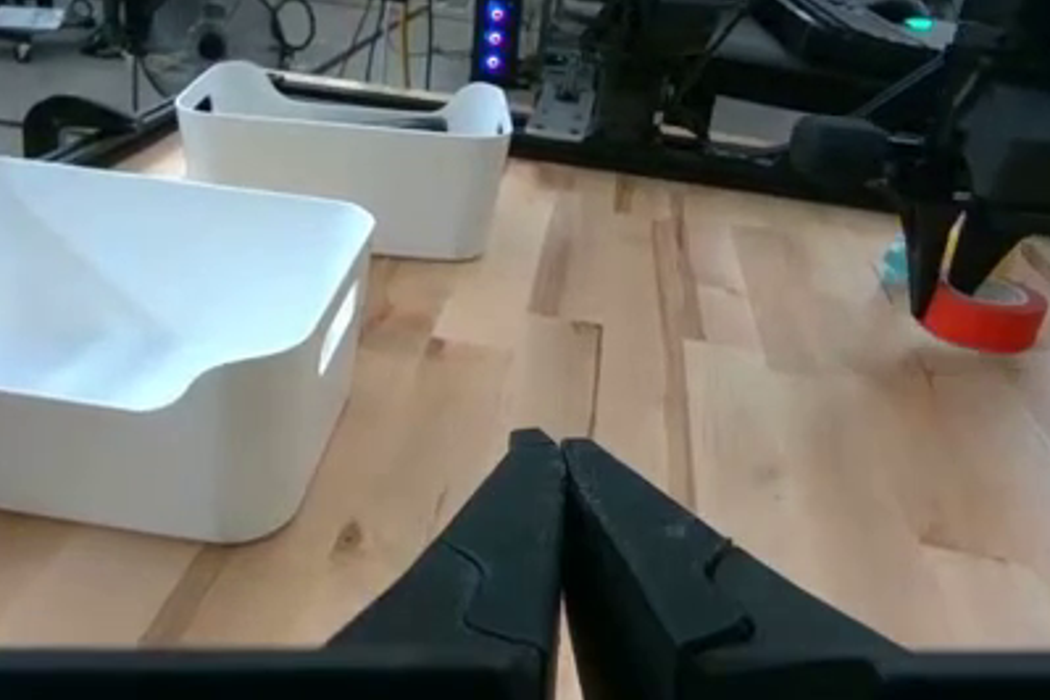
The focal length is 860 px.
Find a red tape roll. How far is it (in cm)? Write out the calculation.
Location: (990, 319)
Edges: (932, 300), (1039, 327)
Size in pixels = sqrt((1039 - 932)^2 + (327 - 300)^2) = 110 px
Real size: about 6.2 cm
Depth = focal length * real size / size in pixels = 860 * 6.2 / 110 = 48.5 cm
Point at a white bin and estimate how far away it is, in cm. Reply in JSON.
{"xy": [80, 369], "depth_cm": 37.4}
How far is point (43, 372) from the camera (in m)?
0.370
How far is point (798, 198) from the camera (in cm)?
69.0
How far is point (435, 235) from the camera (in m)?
0.513
